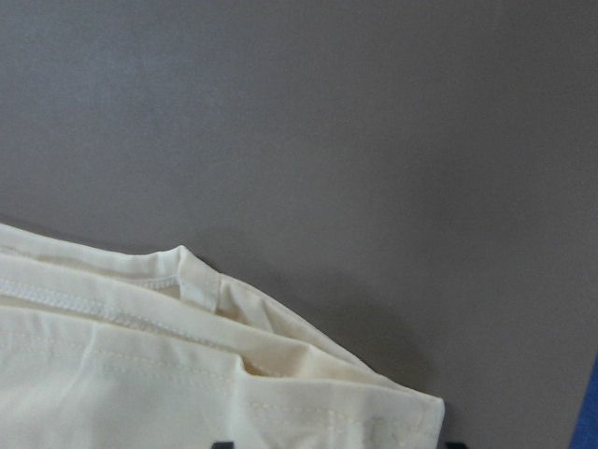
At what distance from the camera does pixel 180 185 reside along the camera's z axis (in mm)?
201

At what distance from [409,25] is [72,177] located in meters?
0.17

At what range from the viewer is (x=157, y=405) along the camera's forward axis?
0.622ft

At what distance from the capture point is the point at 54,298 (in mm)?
201

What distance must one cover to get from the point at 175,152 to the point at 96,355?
0.10m

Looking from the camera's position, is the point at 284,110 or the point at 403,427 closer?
the point at 403,427

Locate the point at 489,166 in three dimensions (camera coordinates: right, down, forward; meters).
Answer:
(0.079, -0.024, 0.181)

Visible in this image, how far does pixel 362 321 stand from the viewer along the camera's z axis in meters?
0.18

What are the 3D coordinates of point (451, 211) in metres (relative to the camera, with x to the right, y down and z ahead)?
(0.064, -0.005, 0.182)

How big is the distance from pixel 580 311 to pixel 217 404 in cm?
15.5

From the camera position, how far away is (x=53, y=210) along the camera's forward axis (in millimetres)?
209

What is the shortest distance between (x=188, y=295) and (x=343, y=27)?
0.14 metres

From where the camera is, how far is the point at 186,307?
190 millimetres

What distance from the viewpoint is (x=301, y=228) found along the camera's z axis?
0.19m

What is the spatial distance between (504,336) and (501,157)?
2.90 inches

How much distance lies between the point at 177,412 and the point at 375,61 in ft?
0.58

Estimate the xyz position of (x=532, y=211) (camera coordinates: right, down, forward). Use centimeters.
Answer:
(9.5, -0.5, 17.8)

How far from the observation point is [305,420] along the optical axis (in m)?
0.17

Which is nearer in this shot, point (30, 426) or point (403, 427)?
point (403, 427)

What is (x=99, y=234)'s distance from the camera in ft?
0.67

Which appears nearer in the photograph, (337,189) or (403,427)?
(403,427)
